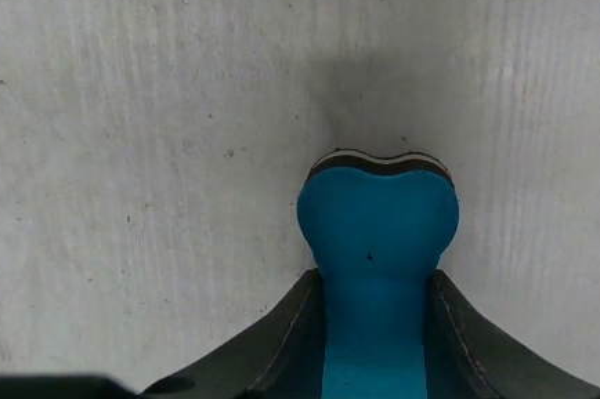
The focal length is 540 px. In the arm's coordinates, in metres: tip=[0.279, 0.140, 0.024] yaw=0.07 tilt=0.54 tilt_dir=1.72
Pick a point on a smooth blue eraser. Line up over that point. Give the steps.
Smooth blue eraser: at (375, 220)
Going straight down, the gripper lands at: (374, 283)
Gap right in the picture ≈ 0.002 m
Gap up in the picture ≈ 0.023 m
Picture right, in the arm's axes = (cos(yaw), sin(yaw)) = (cos(0.07), sin(0.07)) = (0.998, 0.070)
Picture up, in the arm's axes = (-sin(yaw), cos(yaw)) = (-0.070, 0.998)
Move = gap right · picture right + gap up · picture up = 0.002 · (0.998, 0.070) + 0.023 · (-0.070, 0.998) = (0.000, 0.023) m
Goal = tip + move = (0.279, 0.140) + (0.000, 0.023) = (0.279, 0.163) m
Distance to move = √(0.000² + 0.023²) = 0.023 m
Lined up before the move (within 0.02 m)? 0.023 ≥ 0.02, so no
